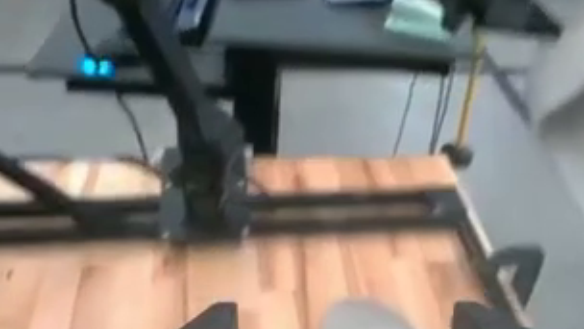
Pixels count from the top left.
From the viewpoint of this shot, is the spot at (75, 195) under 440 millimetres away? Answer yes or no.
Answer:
no
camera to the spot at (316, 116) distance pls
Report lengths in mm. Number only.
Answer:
2814
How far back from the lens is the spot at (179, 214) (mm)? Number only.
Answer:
869
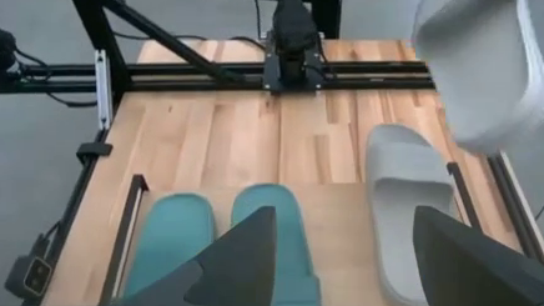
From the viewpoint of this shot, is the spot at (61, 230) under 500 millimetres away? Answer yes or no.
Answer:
no
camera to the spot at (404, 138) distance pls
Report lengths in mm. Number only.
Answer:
532
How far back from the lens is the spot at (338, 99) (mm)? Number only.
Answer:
849
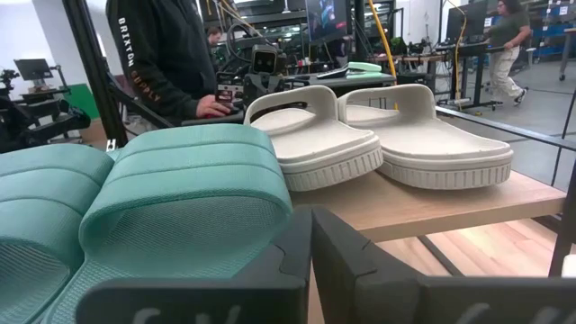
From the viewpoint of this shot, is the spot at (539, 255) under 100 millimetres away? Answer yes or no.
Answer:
no
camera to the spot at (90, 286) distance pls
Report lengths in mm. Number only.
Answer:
120
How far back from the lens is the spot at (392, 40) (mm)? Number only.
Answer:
5648
